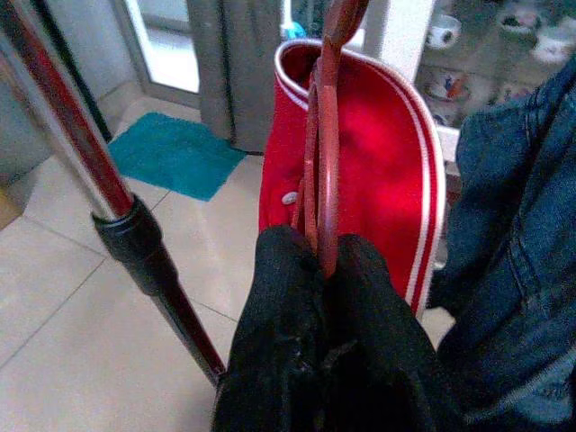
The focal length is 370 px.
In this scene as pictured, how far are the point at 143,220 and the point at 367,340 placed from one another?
154 millimetres

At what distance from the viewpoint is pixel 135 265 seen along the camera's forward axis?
0.20 meters

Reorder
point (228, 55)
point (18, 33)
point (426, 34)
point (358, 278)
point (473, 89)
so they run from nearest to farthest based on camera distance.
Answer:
1. point (358, 278)
2. point (18, 33)
3. point (426, 34)
4. point (473, 89)
5. point (228, 55)

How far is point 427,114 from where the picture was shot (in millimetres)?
112

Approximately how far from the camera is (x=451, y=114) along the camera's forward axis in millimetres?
665

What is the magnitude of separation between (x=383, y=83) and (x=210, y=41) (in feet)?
2.89

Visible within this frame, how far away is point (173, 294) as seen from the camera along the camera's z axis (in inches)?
9.45

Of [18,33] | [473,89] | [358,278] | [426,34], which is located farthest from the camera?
[473,89]

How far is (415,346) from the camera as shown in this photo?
0.06 m

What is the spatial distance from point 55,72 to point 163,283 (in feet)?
0.44

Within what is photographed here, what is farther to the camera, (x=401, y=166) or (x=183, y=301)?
(x=183, y=301)

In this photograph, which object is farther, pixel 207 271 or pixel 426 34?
pixel 207 271

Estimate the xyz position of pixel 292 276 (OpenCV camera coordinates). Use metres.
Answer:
(0.000, 0.012, 0.068)

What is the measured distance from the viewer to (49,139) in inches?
5.41

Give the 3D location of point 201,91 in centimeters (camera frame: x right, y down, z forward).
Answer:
(-25.1, -34.3, 101.2)

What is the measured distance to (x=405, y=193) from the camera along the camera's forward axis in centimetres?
11.7

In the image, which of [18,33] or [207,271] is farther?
[207,271]

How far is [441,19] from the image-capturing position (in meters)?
0.54

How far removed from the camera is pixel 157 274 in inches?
8.41

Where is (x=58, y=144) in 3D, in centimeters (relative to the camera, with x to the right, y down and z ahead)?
(-9.1, -2.7, 13.9)

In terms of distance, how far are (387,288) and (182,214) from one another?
1018mm

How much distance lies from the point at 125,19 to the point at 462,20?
1.12 m

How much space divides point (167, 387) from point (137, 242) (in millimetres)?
690
